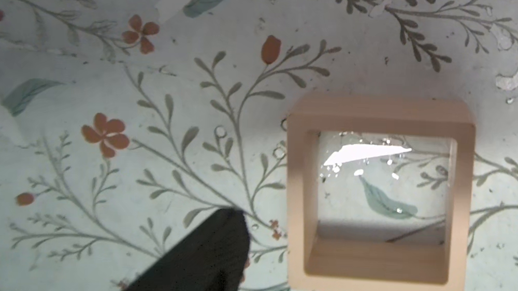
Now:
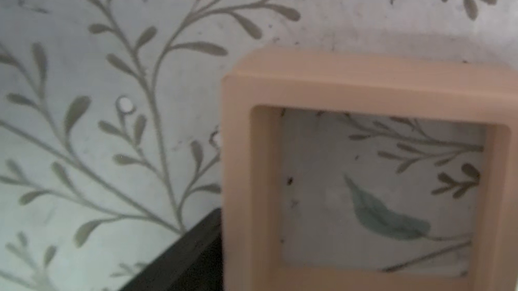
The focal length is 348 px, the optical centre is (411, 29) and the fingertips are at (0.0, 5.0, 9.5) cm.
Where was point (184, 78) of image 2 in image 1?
[257, 114]
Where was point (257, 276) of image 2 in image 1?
[306, 246]
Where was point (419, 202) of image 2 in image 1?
[409, 192]
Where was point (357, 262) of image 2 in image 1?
[369, 236]
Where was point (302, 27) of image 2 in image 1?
[331, 80]
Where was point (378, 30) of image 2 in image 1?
[378, 80]
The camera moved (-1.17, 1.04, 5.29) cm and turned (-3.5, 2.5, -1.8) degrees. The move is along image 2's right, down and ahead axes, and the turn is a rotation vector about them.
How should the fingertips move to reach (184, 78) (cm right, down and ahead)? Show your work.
In image 1: (257, 114)
Lens distortion: small
Without the rotation = (257, 114) rotated by (3.5, -2.5, 1.8) degrees = (238, 88)
Parallax in x = 238 - 184 = 54 px
Pixels from centre = 238 - 411 = -173 px
Depth = (focal length * move right - pixels from centre * move ahead) / parallax = (348 * (-1.17) - (-173) * 5.29) / 54 = (-407.16 - (-915.17)) / 54 = 508.01 / 54 = 9.4 cm
Right of the camera = (x - centre x) * depth / focal length = (184 - 411) * 9.4 / 348 = -6.1 cm
Down from the camera = (y - centre y) * depth / focal length = (78 - 29) * 9.4 / 348 = 1.3 cm
Offset = (right, down, depth) - fingertips = (-6.1, 1.3, 9.4) - (0.0, 5.0, 9.5) = (-6.1, -3.7, -0.1) cm
Between the fingers? no
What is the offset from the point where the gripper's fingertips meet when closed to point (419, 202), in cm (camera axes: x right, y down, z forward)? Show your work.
In image 1: (409, 192)
Lens distortion: small, but non-square pixels can throw off triangulation
Depth by eye ≈ 9.7 cm
Right of the camera ≈ 0.2 cm
Down from the camera ≈ 4.5 cm
Offset = (right, down, depth) - fingertips = (0.2, 4.5, 9.7) - (0.0, 5.0, 9.5) = (0.2, -0.5, 0.2) cm
Between the fingers? yes
